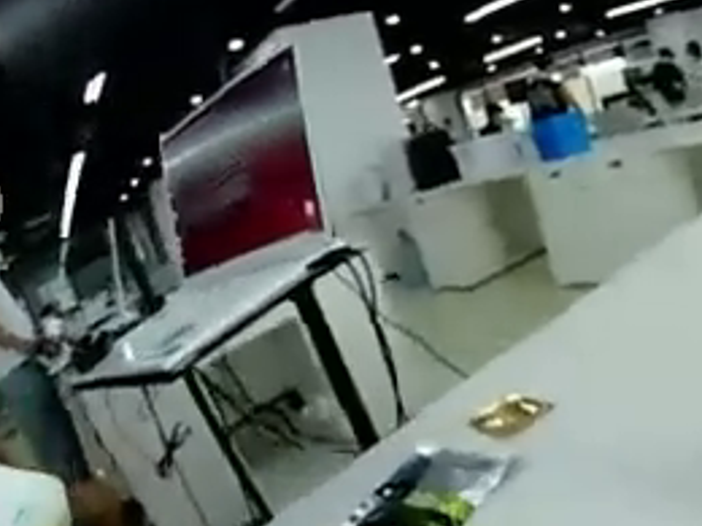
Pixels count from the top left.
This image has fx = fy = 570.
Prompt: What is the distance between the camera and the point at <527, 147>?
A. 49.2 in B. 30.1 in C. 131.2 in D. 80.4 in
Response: C

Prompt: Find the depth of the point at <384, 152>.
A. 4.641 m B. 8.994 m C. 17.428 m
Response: A

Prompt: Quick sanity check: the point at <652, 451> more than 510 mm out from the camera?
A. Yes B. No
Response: B

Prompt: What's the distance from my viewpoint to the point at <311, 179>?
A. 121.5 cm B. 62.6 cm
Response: B

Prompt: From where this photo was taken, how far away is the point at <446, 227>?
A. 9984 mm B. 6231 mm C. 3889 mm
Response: C

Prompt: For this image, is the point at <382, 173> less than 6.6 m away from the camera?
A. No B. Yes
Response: B

